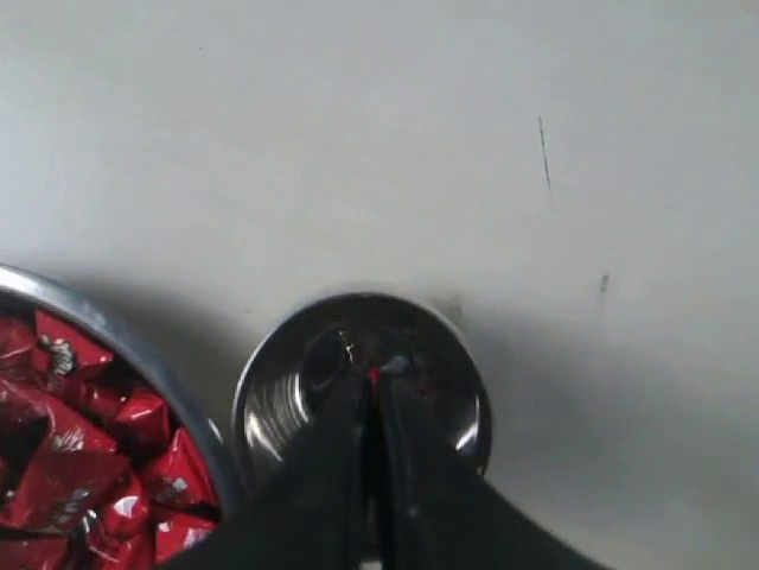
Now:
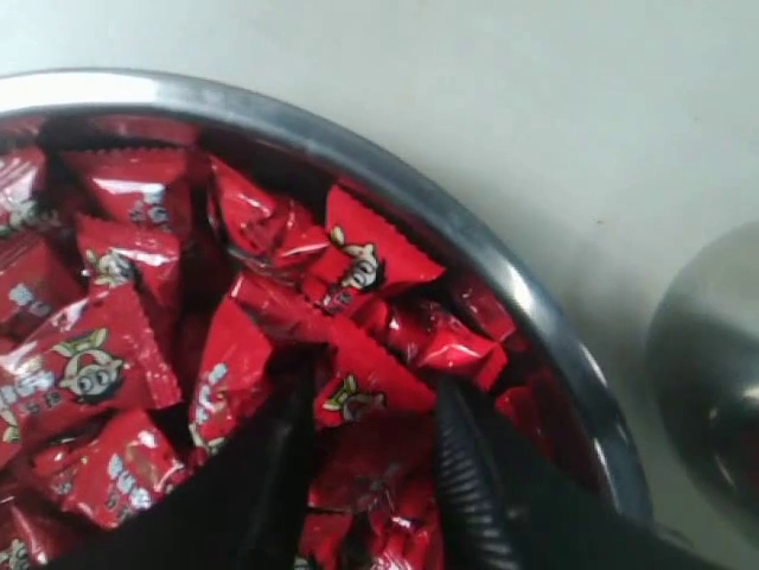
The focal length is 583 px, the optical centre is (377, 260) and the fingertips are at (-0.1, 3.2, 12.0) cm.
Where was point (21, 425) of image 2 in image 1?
out of view
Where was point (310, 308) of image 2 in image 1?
[39, 393]
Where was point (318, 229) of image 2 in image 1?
[32, 337]
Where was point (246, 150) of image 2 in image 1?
out of view
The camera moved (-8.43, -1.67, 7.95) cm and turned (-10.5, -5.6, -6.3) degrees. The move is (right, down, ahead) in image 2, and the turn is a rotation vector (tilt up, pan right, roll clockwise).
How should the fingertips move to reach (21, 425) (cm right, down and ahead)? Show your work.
Match in image 1: out of view, so can't triangulate
Depth ≈ 13.1 cm
Right of the camera = (x - centre x) · depth / focal length = (21 - 377) · 13.1 / 583 = -8.0 cm
Down from the camera = (y - centre y) · depth / focal length = (425 - 260) · 13.1 / 583 = 3.7 cm
From the fingertips = (right, down, depth) - fingertips = (-8.0, 3.7, 13.1) - (-0.1, 3.2, 12.0) = (-7.9, 0.5, 1.1) cm
Would the fingertips close on that exact spot? no
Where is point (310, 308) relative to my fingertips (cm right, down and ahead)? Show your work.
Match in image 1: (39, 393)
Lens distortion: small
With the camera's turn undone = (39, 393) rotated by (10.5, 5.6, 6.3) degrees = (111, 248)
Parallax in x = 111 - 310 = -199 px
Pixels from centre = 111 - 377 = -266 px
Depth = (focal length · move right - pixels from centre · move ahead) / parallax = (583 · (-8.43) - (-266) · 7.95) / (-199) = (-4914.69 - (-2114.7)) / (-199) = -2799.99 / (-199) = 14.1 cm
Right of the camera = (x - centre x) · depth / focal length = (310 - 377) · 14.1 / 583 = -1.6 cm
Down from the camera = (y - centre y) · depth / focal length = (308 - 260) · 14.1 / 583 = 1.2 cm
From the fingertips = (right, down, depth) - fingertips = (-1.6, 1.2, 14.1) - (-0.1, 3.2, 12.0) = (-1.5, -2.0, 2.1) cm
Would the fingertips close on that exact spot? no
